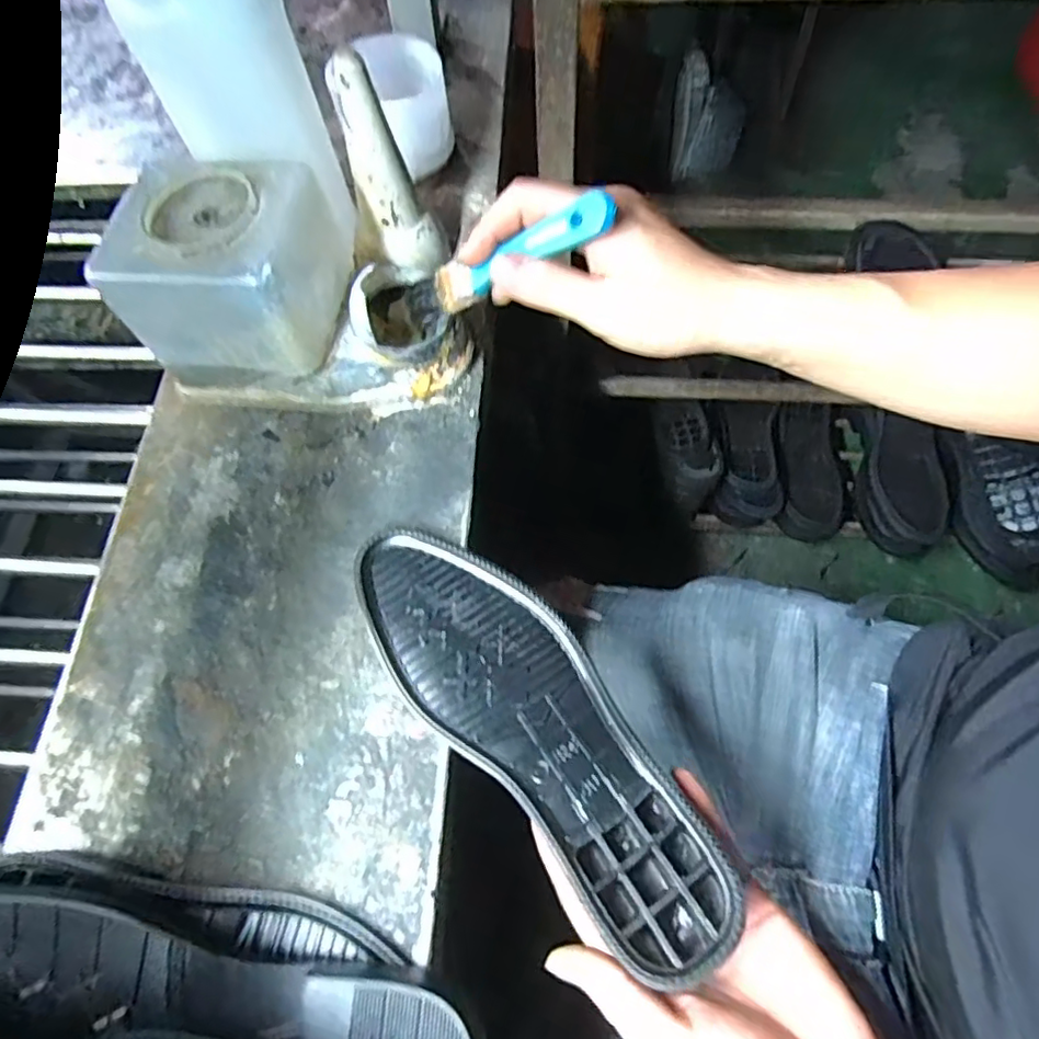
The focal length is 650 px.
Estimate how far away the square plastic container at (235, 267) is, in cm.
40.2
